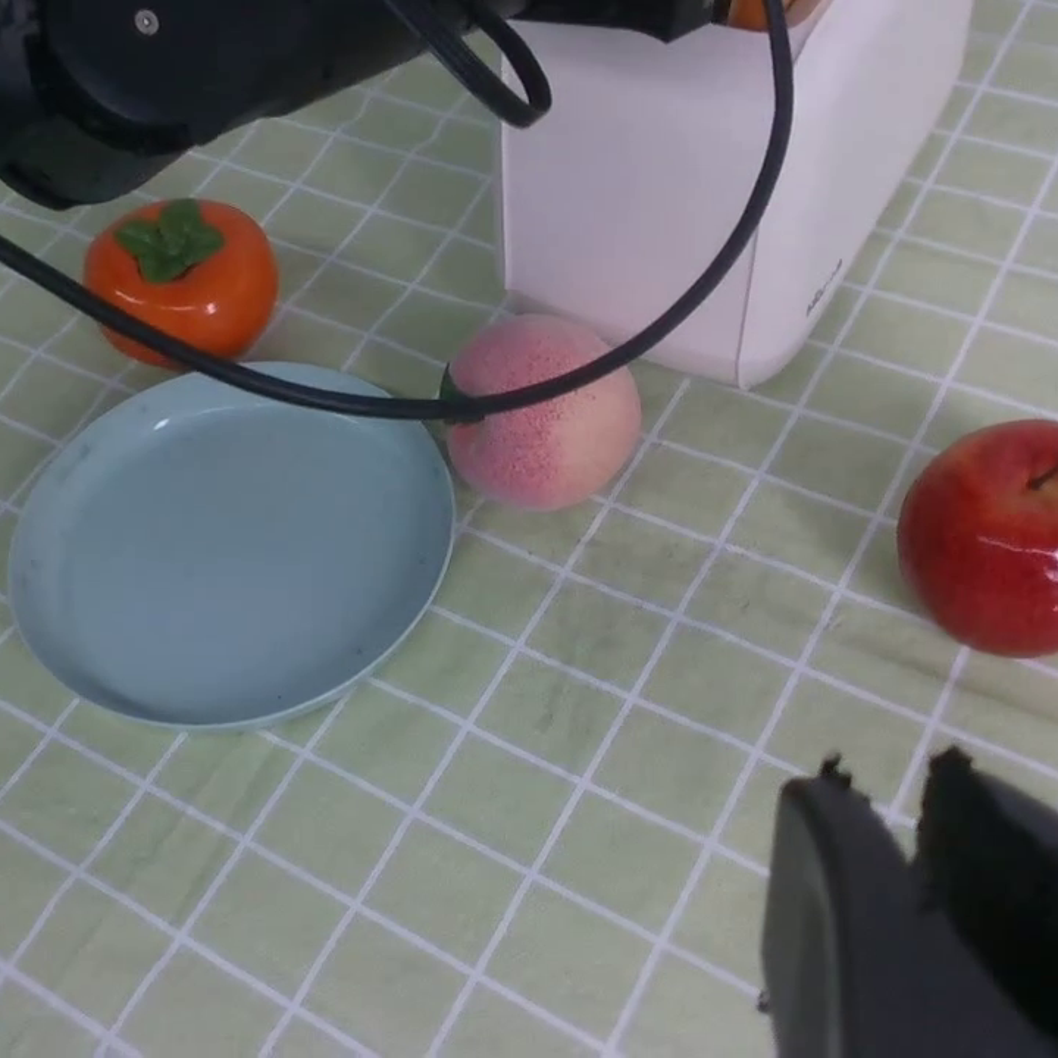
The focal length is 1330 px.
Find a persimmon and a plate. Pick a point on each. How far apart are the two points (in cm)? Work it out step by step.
Persimmon: at (181, 259), depth ≈ 59.4 cm
Plate: at (234, 534), depth ≈ 56.7 cm
Gap in the image plane ≈ 12.6 cm
Depth gap = 59.4 − 56.7 = 2.7 cm
Straight-line distance = √(gap in the image plane² + depth gap²) = √(12.6² + 2.7²) = 12.9 cm
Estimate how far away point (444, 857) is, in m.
0.469
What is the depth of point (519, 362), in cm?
50.6
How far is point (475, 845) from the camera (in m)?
0.470
